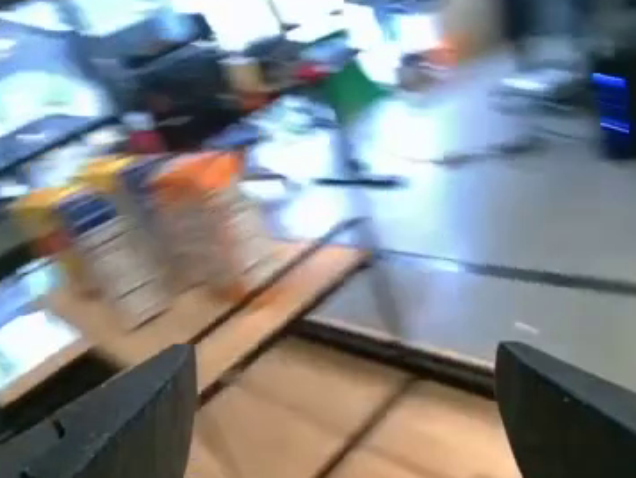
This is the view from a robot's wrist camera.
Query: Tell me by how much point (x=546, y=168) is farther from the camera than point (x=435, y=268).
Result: Approximately 50cm
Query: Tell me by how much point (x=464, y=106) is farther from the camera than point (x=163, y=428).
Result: Approximately 427cm
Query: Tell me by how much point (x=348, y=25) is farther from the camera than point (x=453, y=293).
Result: Approximately 243cm
